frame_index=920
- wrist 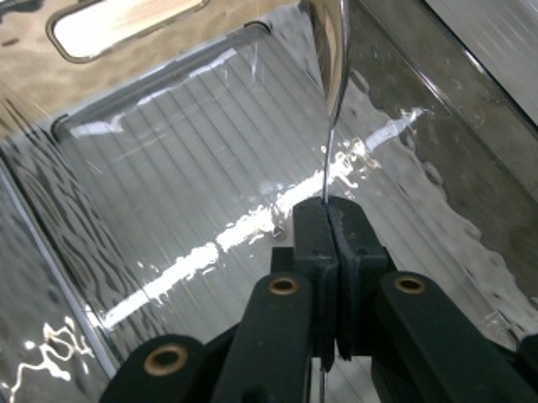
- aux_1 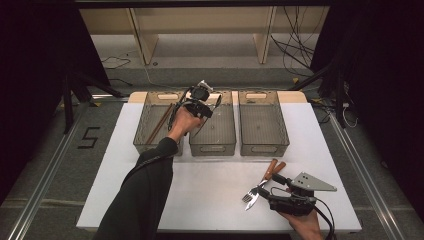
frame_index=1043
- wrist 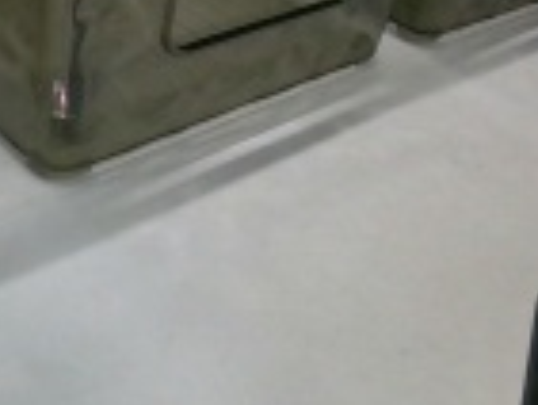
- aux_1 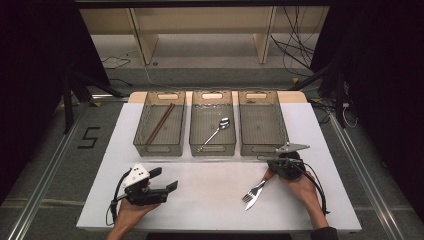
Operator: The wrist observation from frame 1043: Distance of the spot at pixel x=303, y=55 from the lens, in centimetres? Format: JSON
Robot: {"result_cm": 28.1}
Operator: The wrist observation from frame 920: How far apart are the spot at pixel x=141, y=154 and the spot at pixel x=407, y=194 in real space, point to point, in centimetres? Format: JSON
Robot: {"result_cm": 15.8}
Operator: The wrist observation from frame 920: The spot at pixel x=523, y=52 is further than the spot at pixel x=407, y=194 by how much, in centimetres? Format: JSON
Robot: {"result_cm": 3.4}
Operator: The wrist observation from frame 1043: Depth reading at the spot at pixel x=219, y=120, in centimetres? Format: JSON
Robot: {"result_cm": 27.0}
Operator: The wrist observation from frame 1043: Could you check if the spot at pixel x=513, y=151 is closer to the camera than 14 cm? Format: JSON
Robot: {"result": false}
